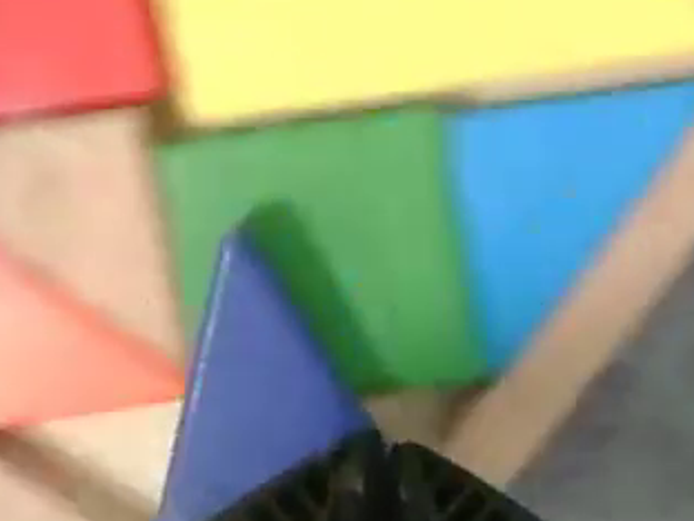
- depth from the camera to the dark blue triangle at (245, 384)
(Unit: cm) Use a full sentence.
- Along the camera's viewing axis, the dark blue triangle at (245, 384) is 11.8 centimeters out.
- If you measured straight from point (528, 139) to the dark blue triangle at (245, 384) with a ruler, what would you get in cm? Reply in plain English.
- Straight-line distance, point (528, 139) to the dark blue triangle at (245, 384): 4.5 centimeters.
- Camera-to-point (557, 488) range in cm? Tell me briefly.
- The photo places point (557, 488) at a depth of 13.9 centimeters.
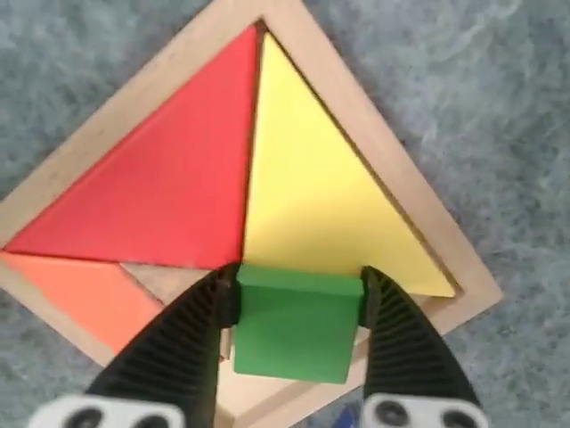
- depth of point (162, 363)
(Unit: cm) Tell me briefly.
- Along the camera's viewing axis, point (162, 363) is 8.5 centimeters out.
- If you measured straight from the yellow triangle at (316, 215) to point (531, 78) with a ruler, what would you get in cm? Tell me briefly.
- Straight-line distance, the yellow triangle at (316, 215) to point (531, 78): 7.1 centimeters.
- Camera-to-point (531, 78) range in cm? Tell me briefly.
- The photo places point (531, 78) at a depth of 11.2 centimeters.
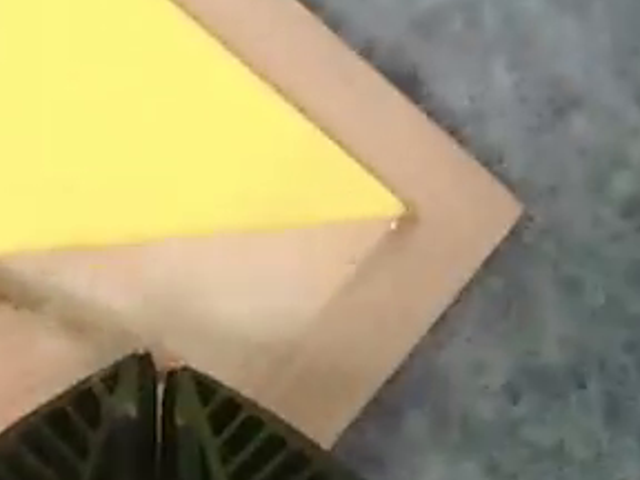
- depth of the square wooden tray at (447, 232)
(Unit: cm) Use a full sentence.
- Along the camera's viewing axis, the square wooden tray at (447, 232) is 12.7 centimeters out.
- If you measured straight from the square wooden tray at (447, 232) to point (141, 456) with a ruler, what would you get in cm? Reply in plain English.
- Straight-line distance, the square wooden tray at (447, 232) to point (141, 456): 4.7 centimeters.
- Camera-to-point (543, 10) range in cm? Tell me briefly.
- The photo places point (543, 10) at a depth of 13.5 centimeters.
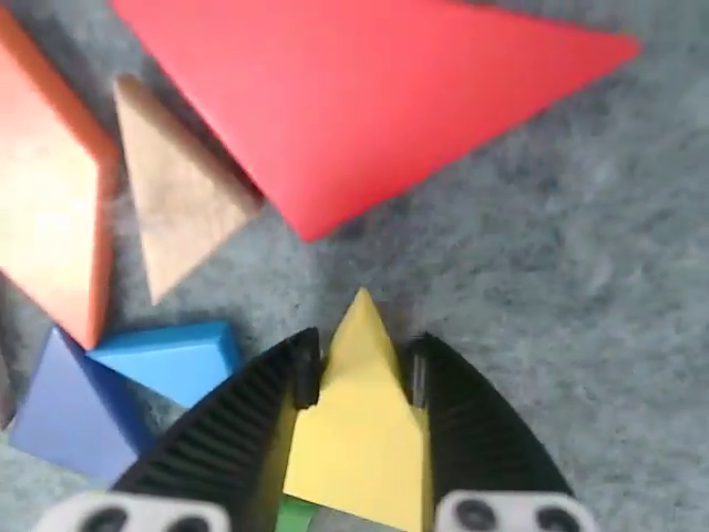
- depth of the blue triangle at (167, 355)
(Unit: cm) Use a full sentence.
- Along the camera's viewing axis, the blue triangle at (167, 355) is 11.7 centimeters out.
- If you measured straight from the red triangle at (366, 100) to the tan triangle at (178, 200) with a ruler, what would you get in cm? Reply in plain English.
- Straight-line distance, the red triangle at (366, 100) to the tan triangle at (178, 200): 4.2 centimeters.
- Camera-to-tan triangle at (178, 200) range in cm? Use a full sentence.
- The photo places the tan triangle at (178, 200) at a depth of 9.8 centimeters.
